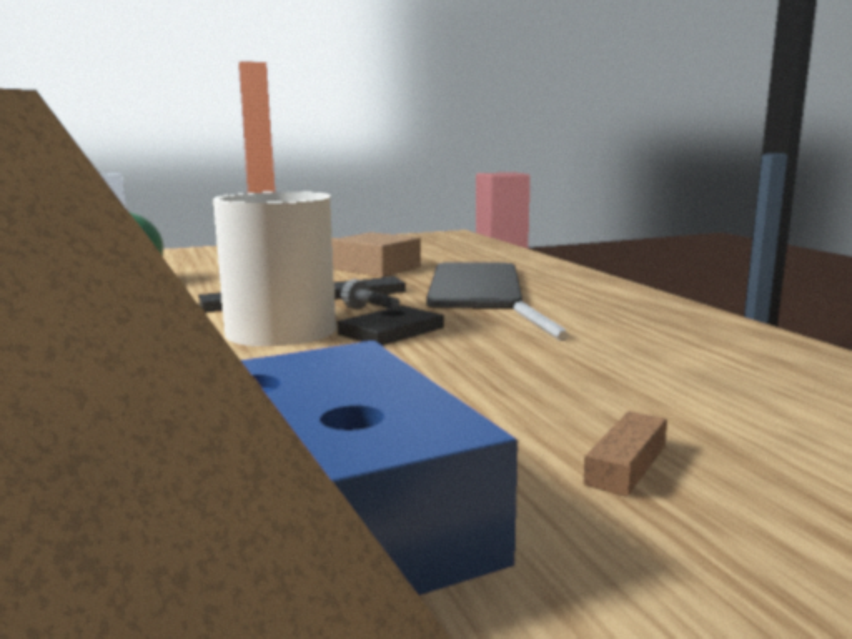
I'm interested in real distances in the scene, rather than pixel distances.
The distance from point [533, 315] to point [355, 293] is 141 millimeters.
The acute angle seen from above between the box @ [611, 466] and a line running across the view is 57°.
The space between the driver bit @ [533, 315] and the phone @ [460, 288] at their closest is 8 millimeters.
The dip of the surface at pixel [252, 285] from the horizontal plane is 90°.
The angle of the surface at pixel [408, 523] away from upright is 0°.
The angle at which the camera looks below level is 15°.
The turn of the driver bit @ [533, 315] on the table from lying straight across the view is 76°.
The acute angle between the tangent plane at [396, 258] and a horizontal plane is 90°.
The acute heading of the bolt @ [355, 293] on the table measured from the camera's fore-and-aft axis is 45°.
